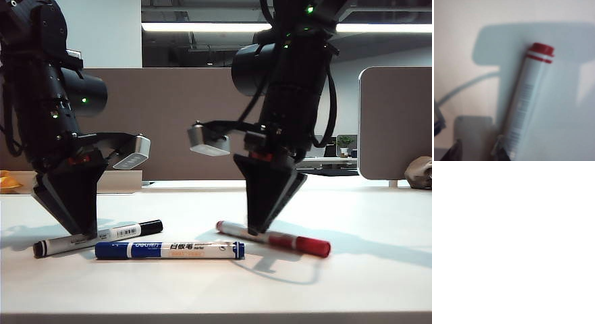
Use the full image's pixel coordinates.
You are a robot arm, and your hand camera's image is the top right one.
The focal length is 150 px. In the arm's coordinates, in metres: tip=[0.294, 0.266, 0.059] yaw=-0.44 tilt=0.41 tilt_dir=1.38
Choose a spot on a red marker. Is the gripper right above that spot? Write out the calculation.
Red marker: pixel (528, 94)
Spot straight below the gripper: (485, 124)
Gap right in the picture ~ 0.030 m
Gap up in the picture ~ 0.027 m
Picture right, in the arm's axes = (cos(yaw), sin(yaw)) = (cos(-0.44), sin(-0.44)) = (0.905, -0.426)
Picture up, in the arm's axes = (-sin(yaw), cos(yaw)) = (0.426, 0.905)
Move = gap right * picture right + gap up * picture up = 0.030 * (0.905, -0.426) + 0.027 * (0.426, 0.905) = (0.039, 0.012) m
New position = tip + move = (0.294, 0.266) + (0.039, 0.012) = (0.333, 0.278) m
Distance to move = sqrt(0.039**2 + 0.012**2) = 0.041 m
Lined up (within 0.02 m)? 0.041 >= 0.02, so no
